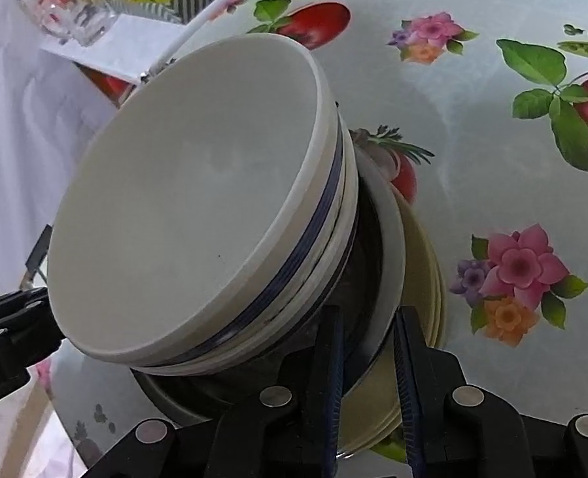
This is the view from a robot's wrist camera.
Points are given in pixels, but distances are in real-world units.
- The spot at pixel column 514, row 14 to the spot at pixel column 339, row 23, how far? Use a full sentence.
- The straight-line distance between the spot at pixel column 514, row 14 and the spot at pixel column 339, row 23 is 13.5 cm.
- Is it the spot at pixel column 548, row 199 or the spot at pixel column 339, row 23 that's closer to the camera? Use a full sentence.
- Depth-wise, of the spot at pixel column 548, row 199 and the spot at pixel column 339, row 23, the nearer is the spot at pixel column 548, row 199.
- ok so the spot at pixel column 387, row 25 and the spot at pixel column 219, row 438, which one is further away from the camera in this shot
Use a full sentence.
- Seen from the camera, of the spot at pixel column 387, row 25 and the spot at pixel column 219, row 438 the further one is the spot at pixel column 387, row 25.
